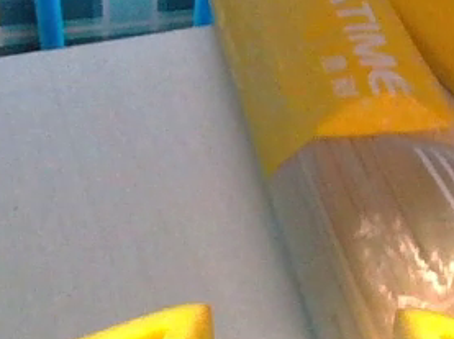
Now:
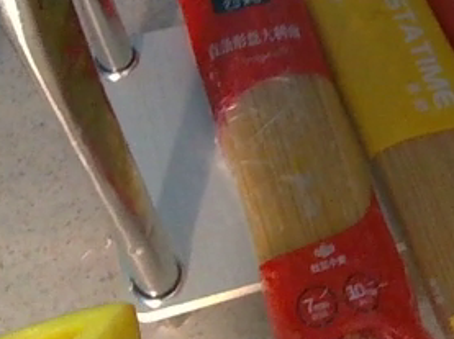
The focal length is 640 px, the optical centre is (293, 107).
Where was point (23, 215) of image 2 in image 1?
out of view
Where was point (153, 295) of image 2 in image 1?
out of view
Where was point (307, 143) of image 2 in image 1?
out of view
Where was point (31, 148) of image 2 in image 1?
out of view
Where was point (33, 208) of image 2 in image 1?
out of view
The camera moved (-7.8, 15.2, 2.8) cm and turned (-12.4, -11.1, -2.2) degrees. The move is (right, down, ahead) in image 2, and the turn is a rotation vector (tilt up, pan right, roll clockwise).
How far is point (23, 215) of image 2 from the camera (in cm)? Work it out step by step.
Same point in image 1: out of view, so can't triangulate
Depth ≈ 44.4 cm
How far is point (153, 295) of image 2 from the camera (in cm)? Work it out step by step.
Same point in image 1: out of view, so can't triangulate
Depth ≈ 34.9 cm
